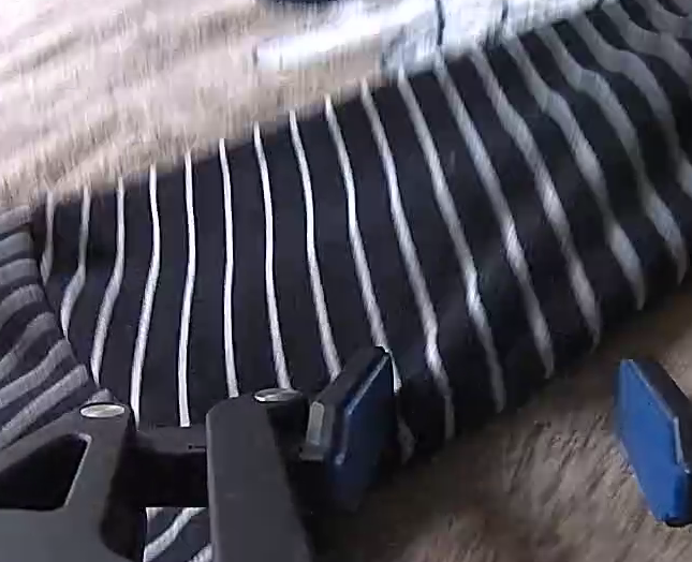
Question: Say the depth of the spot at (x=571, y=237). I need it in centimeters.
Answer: approximately 15.8 centimeters

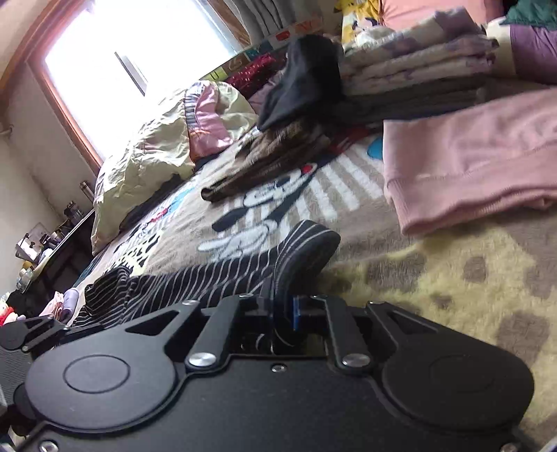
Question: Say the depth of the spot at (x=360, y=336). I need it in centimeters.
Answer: approximately 6.7 centimeters

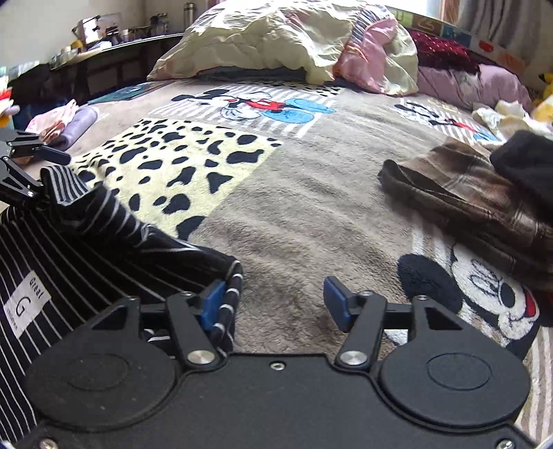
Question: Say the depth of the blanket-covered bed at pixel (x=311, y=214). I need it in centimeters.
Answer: approximately 23.3 centimeters

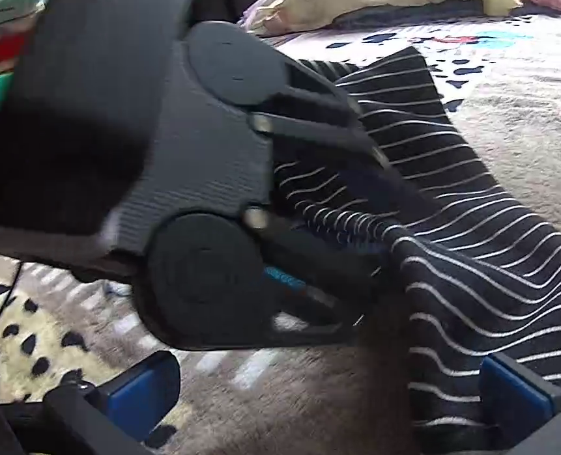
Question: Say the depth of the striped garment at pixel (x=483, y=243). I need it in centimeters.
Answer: approximately 23.3 centimeters

